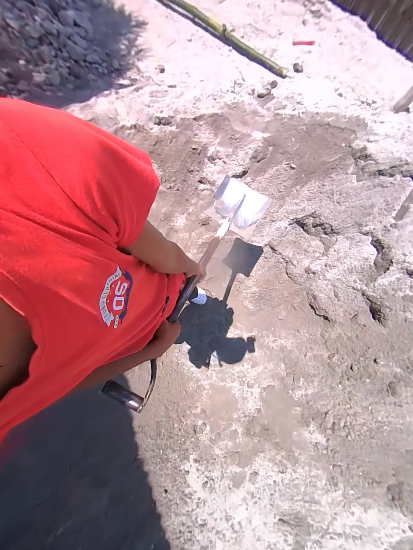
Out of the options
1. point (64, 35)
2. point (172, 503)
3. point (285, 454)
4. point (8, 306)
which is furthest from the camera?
point (64, 35)

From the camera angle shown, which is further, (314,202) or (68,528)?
(314,202)

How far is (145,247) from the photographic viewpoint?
318 millimetres

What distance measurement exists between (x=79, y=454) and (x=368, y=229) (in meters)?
1.91

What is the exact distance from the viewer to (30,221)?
0.441 ft

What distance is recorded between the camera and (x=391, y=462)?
1.13m

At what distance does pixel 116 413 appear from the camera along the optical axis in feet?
3.58

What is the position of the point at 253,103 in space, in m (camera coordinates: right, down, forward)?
(0.377, -1.375, 1.622)

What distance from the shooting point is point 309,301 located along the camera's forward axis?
54.91 inches

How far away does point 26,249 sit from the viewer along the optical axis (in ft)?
0.46

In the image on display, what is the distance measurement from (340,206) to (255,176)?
22.26 inches

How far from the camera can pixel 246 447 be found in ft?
4.18

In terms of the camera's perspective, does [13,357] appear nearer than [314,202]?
Yes

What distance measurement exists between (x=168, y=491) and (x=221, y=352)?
2.615ft

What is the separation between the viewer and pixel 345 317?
50.99 inches

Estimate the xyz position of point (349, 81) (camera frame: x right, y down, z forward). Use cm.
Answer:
(131.8, -177.9, 186.0)

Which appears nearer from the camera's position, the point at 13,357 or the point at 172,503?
the point at 13,357

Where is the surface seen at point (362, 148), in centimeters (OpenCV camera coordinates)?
(86.6, -69.9, 111.9)

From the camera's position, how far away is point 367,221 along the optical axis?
1.18m

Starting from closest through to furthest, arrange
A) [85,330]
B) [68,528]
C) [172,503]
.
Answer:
1. [85,330]
2. [68,528]
3. [172,503]

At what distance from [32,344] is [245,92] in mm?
2275

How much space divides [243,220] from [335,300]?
87.0 cm

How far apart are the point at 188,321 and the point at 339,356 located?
97.7cm
